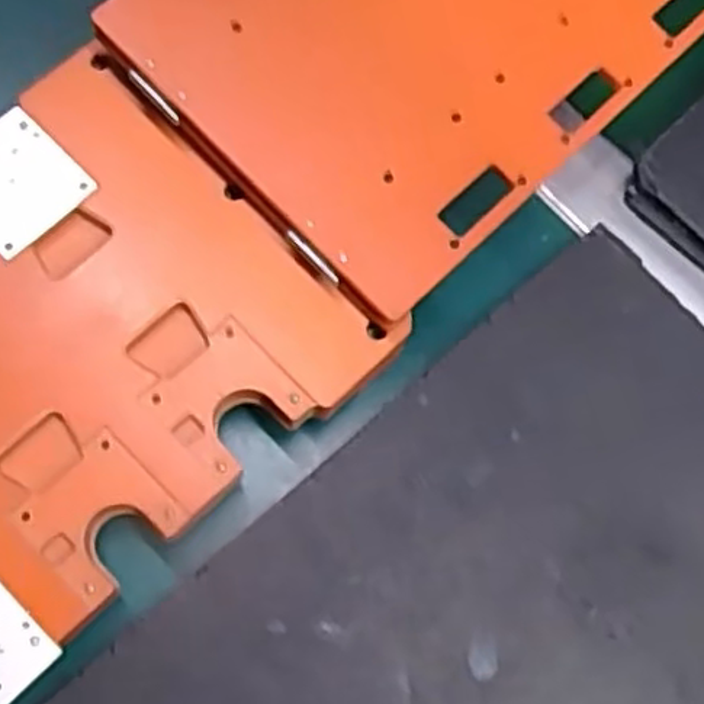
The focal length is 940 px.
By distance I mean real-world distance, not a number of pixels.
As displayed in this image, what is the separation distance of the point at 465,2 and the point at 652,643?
0.250 metres

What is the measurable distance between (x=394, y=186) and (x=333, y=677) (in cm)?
18.0

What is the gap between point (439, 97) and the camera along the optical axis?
0.355 m

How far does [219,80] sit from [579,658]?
25.1cm

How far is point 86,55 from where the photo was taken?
0.366 metres

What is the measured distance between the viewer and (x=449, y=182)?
351 millimetres

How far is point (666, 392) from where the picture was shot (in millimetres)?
383

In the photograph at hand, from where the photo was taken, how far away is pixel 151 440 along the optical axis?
329mm

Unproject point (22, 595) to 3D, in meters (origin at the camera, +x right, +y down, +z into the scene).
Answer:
(-0.111, 0.082, 0.307)

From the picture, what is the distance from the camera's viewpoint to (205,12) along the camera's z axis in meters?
0.358

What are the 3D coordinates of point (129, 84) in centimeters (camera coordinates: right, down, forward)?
(-8.4, -9.9, 35.3)

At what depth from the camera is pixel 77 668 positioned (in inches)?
13.08

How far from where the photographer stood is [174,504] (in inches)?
12.77

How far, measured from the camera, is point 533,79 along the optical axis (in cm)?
36.4

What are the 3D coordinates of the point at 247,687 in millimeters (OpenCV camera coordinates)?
(-38, 120, 329)

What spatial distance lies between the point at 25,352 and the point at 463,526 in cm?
17.5
